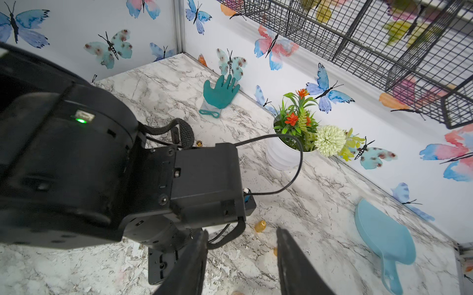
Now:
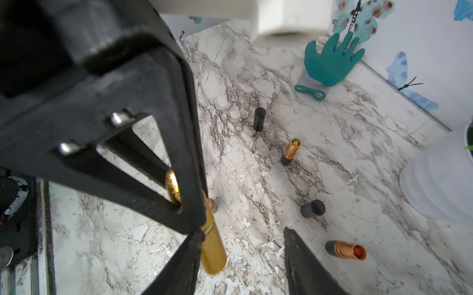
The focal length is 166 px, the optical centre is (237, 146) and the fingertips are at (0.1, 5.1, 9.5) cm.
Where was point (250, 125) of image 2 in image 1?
[169, 141]
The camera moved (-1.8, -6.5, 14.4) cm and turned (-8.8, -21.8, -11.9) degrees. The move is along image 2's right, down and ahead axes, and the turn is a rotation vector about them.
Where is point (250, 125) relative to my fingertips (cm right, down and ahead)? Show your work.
Match in image 1: (169, 141)
Lens distortion: small
With the camera's turn undone = (169, 141) rotated by (8.8, 21.8, 11.9) degrees = (240, 109)
Disparity in y = 109 − 125 = -16 px
Pixels from centre = 109 − 146 = -37 px
Depth = (focal length × move down − pixels from centre × move ahead) / disparity = (166 × (-6.5) − (-37) × 14.4) / (-16) = (-1079 − (-532.8)) / (-16) = -546.2 / (-16) = 34.1 cm
Right of the camera ≈ 2.6 cm
Down from the camera ≈ -4.0 cm
From the fingertips = (right, down, depth) − fingertips = (2.6, -4.0, 34.1) − (0.1, 5.1, 9.5) = (2.5, -9.1, 24.6) cm
Between the fingers? no
